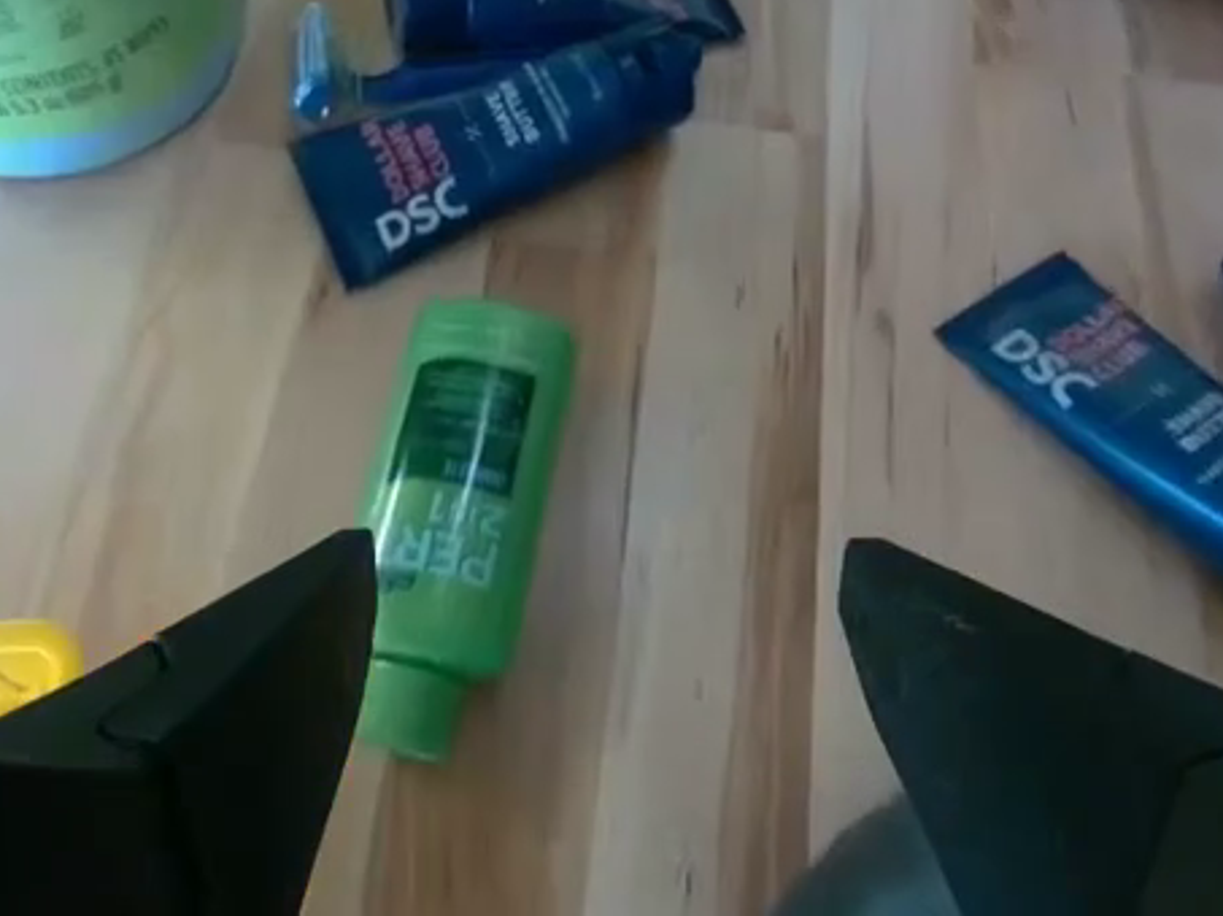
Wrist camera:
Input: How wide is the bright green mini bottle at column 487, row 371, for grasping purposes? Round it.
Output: The bright green mini bottle at column 487, row 371: about 4 centimeters.
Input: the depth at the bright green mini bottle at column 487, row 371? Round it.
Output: It's 19 centimeters away.
